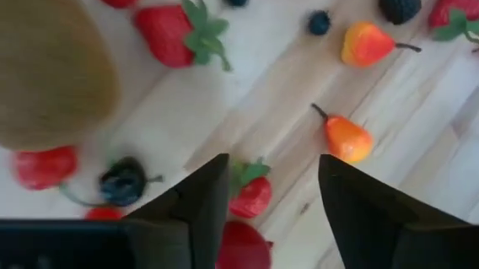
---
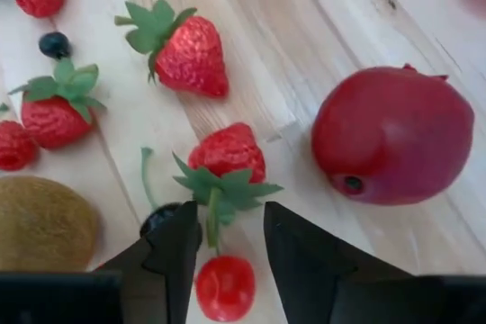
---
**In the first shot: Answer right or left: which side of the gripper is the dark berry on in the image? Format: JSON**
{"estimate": "right"}

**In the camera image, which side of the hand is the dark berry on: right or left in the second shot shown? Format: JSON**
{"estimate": "left"}

